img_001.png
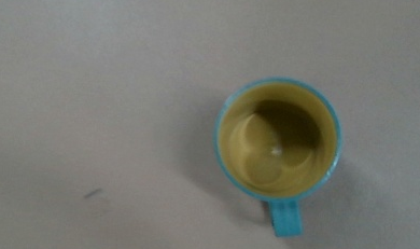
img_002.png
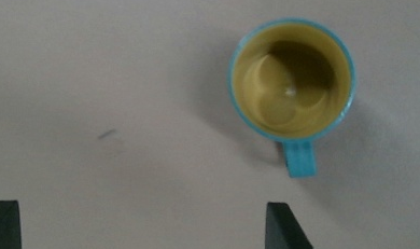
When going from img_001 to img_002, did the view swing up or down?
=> down
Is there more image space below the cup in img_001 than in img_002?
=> no
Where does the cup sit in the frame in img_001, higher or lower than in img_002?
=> lower
